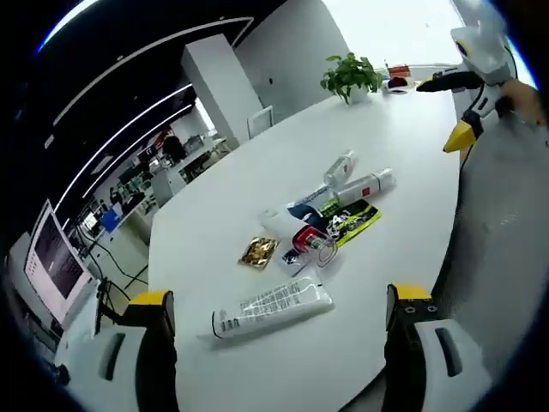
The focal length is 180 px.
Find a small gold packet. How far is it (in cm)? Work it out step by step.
Pixel: (258, 252)
Endpoints: (249, 266), (268, 237)
Size in the image = sqrt((268 - 249)^2 + (266 - 237)^2) = 35 px
Actual size: about 6.3 cm
Depth = focal length * actual size / size in the image = 180 * 6.3 / 35 = 32.4 cm
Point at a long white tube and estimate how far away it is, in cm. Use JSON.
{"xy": [273, 306], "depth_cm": 19.5}
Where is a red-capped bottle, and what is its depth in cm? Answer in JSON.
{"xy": [310, 239], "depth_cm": 24.3}
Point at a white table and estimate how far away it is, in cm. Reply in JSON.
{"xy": [256, 172], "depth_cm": 62.7}
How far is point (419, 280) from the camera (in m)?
0.15
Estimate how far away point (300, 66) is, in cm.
232.3
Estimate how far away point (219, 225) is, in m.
0.45
